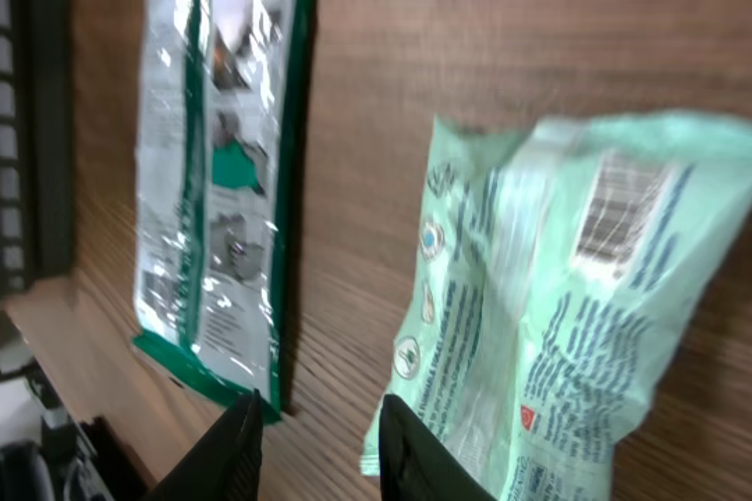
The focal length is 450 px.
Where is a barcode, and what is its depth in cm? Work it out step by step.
Pixel: (628, 185)
Endpoints: (602, 263), (636, 163)
Apparent size = sqrt((636 - 602)^2 + (263 - 163)^2) = 106 px
Physical size: about 2.4 cm
Depth = focal length * physical size / apparent size = 450 * 2.4 / 106 = 10.2 cm
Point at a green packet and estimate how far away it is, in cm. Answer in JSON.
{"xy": [223, 48], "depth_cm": 21.9}
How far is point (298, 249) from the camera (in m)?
0.216
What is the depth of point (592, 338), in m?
0.112
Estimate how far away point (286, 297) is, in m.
0.223
